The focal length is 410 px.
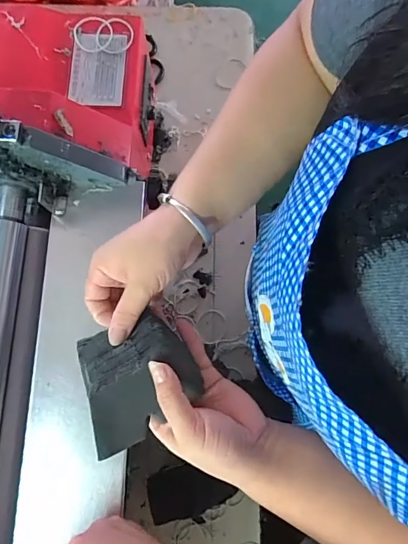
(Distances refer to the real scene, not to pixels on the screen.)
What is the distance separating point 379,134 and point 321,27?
0.480 feet

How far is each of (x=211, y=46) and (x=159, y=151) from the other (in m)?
0.209

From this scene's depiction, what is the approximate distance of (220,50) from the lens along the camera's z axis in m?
0.689

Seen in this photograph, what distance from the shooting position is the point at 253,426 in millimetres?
325

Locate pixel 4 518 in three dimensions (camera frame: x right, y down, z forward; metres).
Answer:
(-0.211, 0.261, 0.435)

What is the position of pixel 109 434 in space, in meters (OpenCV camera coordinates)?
(-0.070, 0.120, 0.302)

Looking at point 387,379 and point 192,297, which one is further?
point 192,297

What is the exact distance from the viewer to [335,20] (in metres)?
0.275

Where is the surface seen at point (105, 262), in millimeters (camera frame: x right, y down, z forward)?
(-79, -8, 328)

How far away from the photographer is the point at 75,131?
41.9cm

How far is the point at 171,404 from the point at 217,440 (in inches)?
1.71

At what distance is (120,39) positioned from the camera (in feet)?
1.594

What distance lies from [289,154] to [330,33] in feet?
0.307

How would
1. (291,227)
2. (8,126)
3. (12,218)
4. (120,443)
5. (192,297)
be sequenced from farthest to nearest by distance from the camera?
1. (192,297)
2. (12,218)
3. (8,126)
4. (120,443)
5. (291,227)

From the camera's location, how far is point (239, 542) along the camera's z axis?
551 mm

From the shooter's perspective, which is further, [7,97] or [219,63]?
[219,63]

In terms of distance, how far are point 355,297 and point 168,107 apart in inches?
21.50

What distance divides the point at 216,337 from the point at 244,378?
0.235ft

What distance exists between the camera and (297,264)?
217 mm

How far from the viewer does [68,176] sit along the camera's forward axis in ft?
1.429

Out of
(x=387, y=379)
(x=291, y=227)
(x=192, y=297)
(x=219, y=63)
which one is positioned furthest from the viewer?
(x=219, y=63)

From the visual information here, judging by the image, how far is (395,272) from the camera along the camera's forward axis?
0.209 m

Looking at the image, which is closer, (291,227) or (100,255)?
(291,227)
